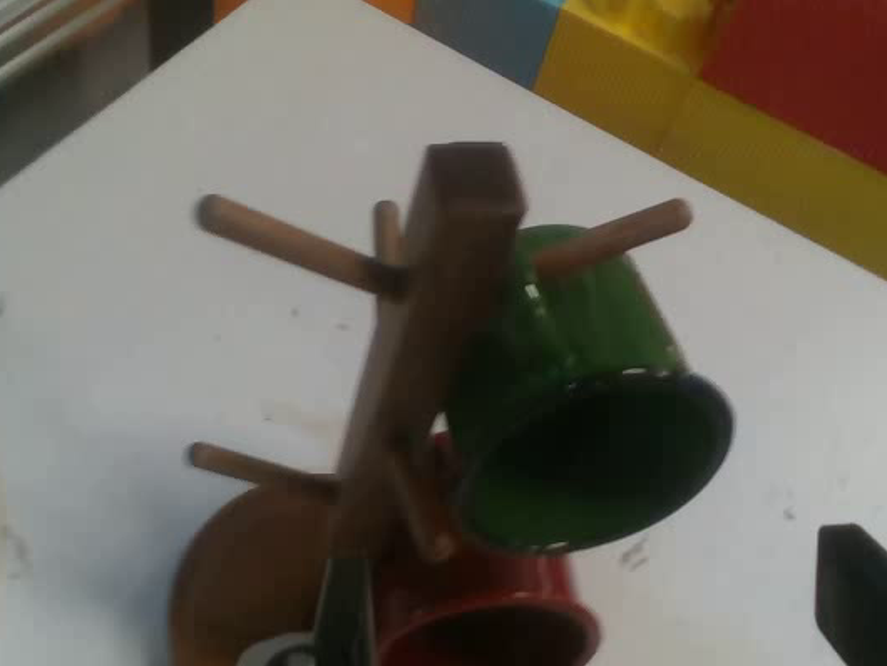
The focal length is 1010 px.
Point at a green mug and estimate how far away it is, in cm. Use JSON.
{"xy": [584, 427], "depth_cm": 36.3}
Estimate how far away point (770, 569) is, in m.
0.58
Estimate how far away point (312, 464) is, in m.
0.56
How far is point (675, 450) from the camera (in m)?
0.34
